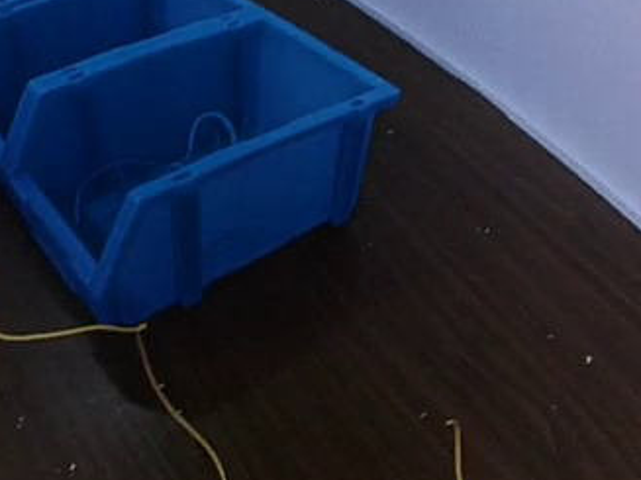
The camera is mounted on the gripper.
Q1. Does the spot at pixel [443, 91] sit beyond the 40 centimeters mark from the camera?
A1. yes

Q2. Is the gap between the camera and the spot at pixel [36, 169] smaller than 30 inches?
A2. yes

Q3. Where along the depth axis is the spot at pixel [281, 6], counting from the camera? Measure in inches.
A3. 31.3

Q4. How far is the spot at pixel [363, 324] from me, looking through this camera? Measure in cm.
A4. 44.7

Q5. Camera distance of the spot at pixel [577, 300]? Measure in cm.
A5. 48.3

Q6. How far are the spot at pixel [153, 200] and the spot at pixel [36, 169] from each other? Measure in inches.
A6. 6.0

